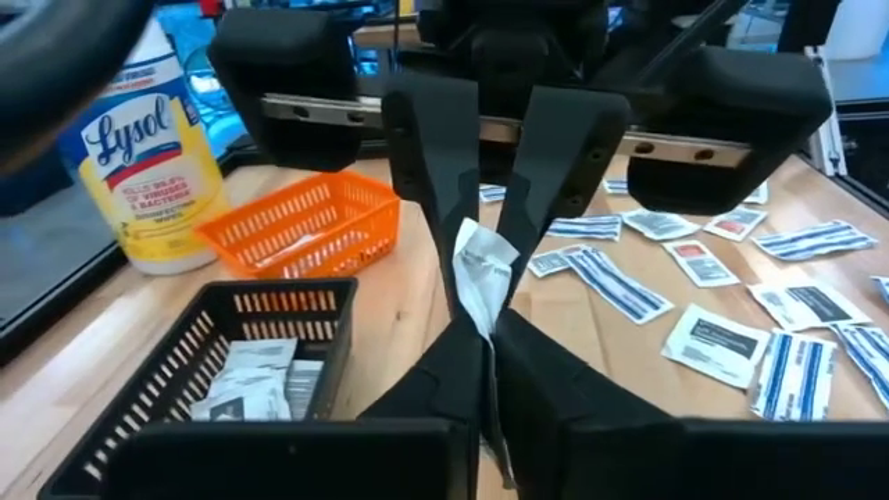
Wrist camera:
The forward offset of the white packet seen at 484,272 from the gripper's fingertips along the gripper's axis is 0.7 cm.
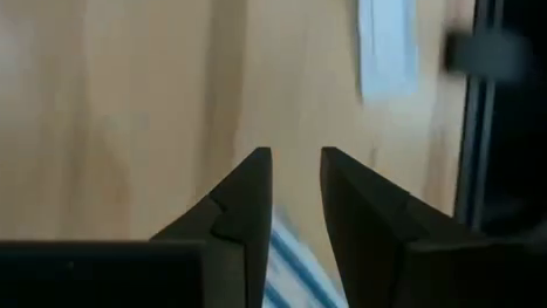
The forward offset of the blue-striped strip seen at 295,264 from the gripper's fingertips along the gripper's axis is 4.0 cm.
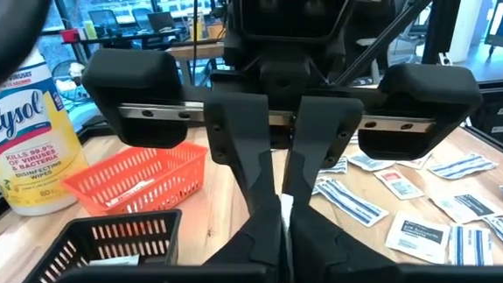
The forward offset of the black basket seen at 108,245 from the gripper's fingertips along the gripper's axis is 14.3 cm.
